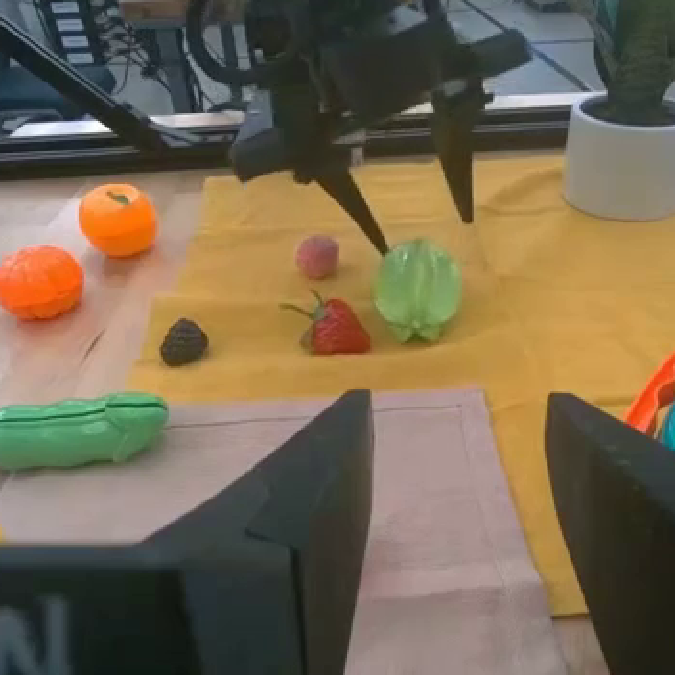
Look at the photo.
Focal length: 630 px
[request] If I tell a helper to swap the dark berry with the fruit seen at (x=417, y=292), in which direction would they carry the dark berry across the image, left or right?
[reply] Right
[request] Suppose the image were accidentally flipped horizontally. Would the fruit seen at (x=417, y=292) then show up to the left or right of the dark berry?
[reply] Left
